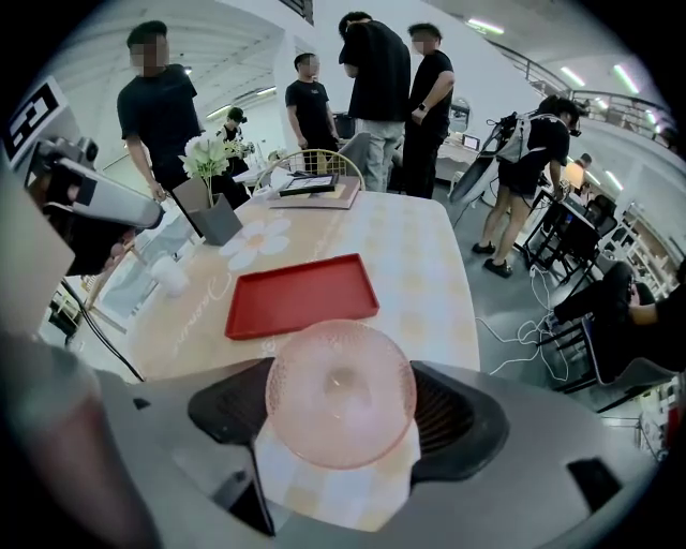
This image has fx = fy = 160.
1. closer to camera: the point at x=210, y=221 or the point at x=451, y=293? Reply in plain English.
The nearer one is the point at x=451, y=293.
2. how far between the point at x=217, y=293 and the point at x=359, y=354
In centimeters, please. Reply in plain English.
Somewhere around 27.3 cm.
3. At which pixel can you see any tray, and how far away, in centimeters?
x=302, y=296, 21.7 cm
